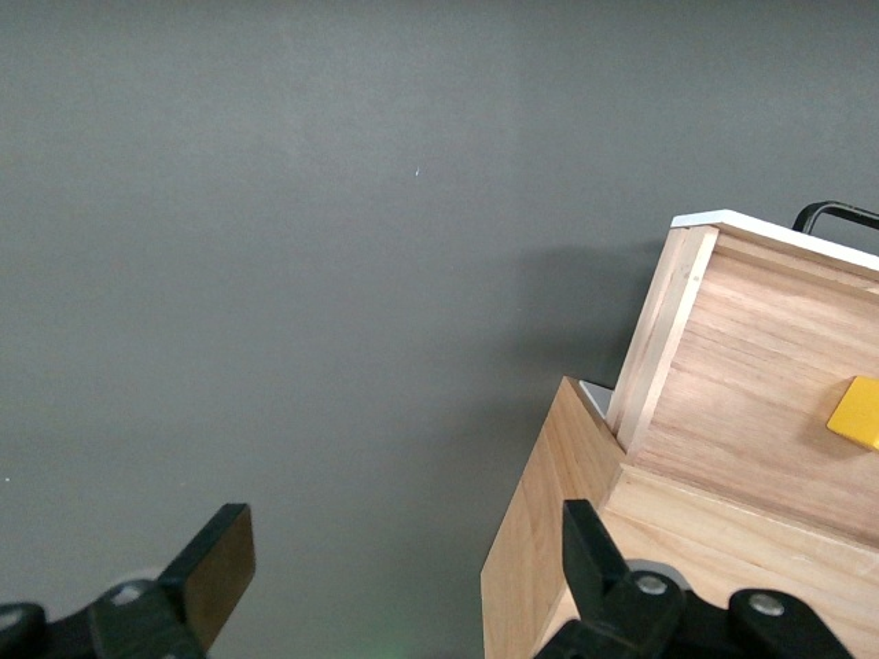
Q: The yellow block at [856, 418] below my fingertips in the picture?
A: no
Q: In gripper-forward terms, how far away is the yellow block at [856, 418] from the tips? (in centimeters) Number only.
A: 25
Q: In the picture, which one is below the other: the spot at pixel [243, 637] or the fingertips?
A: the spot at pixel [243, 637]
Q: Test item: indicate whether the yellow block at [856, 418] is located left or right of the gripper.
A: right
